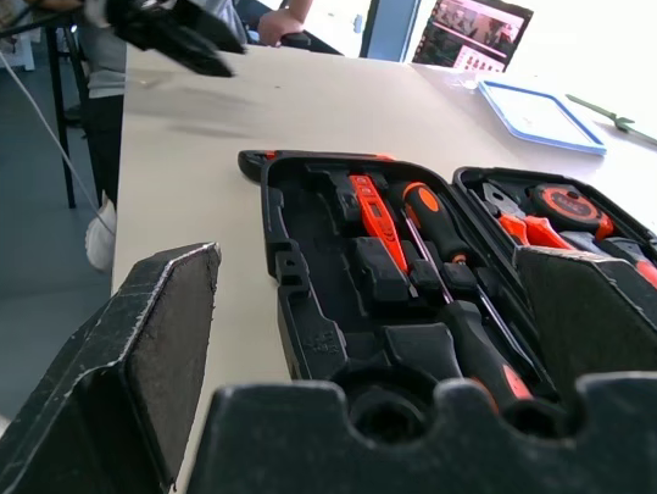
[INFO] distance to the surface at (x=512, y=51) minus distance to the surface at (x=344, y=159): 0.579 m
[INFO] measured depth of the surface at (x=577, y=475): 0.043 m
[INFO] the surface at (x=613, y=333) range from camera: 0.068 m
